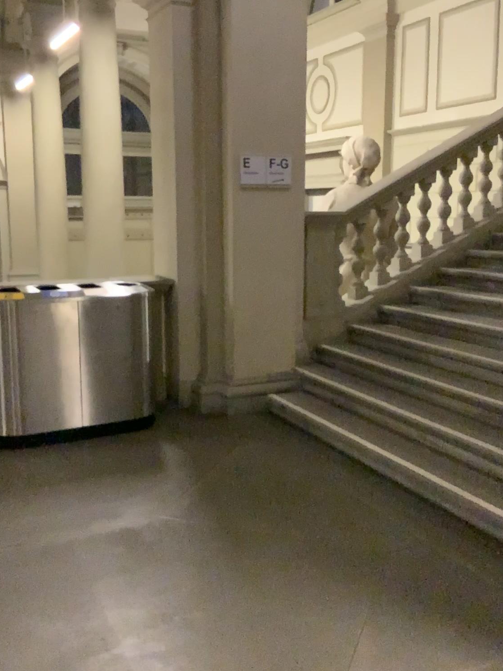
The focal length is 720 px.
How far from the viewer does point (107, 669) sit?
2464 millimetres

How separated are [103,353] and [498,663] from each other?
126 inches

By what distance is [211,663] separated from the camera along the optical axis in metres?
2.49

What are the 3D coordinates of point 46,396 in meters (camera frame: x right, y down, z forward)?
(-1.35, 0.40, 4.77)

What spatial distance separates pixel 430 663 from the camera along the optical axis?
98.0 inches

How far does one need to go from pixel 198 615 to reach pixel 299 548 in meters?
0.70

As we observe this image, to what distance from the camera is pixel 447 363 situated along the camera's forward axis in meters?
4.99

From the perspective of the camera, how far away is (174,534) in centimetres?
346

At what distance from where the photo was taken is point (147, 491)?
399 centimetres

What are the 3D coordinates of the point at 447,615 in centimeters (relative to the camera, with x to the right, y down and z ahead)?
(75, 106, 277)

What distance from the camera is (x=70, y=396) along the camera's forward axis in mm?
4844

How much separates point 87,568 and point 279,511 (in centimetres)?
105

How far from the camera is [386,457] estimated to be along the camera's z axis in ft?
13.5

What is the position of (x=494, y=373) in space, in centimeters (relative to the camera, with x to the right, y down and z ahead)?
(157, 24, 465)

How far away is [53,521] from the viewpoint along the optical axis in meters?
3.60
